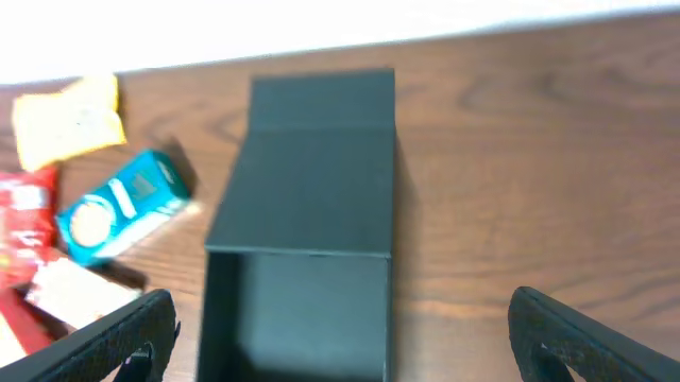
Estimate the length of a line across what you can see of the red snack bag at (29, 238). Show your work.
Actual size ~ 15.6 cm
Edges: (29, 173), (29, 280)
Size in the image = 280 - 173 = 107 px
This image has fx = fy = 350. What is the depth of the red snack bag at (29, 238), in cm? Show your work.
Distance = focal length * actual size / size in the image = 350 * 15.6 / 107 = 51.0 cm
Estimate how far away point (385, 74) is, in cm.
45.1
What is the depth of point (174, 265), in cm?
46.2
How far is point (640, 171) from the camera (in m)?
0.374
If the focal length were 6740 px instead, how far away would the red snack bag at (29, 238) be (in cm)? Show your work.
Distance = focal length * actual size / size in the image = 6740 * 15.6 / 107 = 982.7 cm
